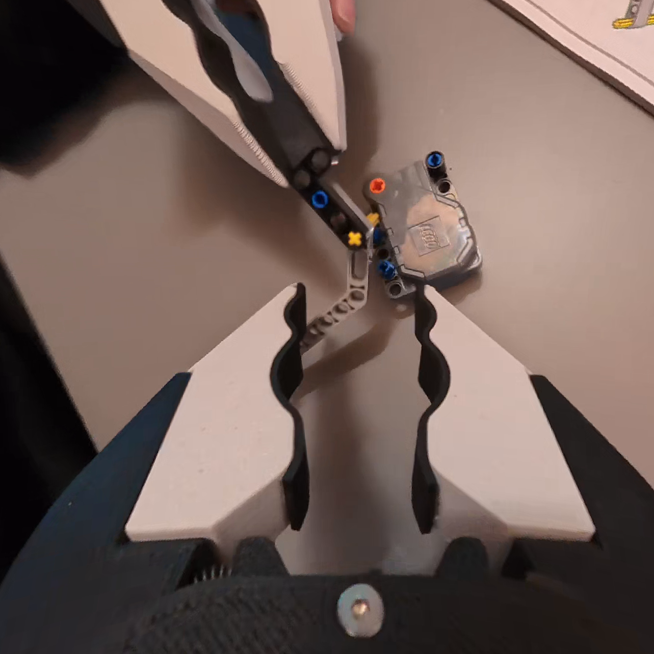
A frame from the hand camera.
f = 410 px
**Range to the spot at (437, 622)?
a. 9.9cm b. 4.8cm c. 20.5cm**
b.

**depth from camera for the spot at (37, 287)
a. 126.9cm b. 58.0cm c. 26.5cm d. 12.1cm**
c.

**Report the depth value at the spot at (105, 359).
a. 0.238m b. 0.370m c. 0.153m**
a.

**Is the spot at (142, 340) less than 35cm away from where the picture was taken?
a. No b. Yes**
b.

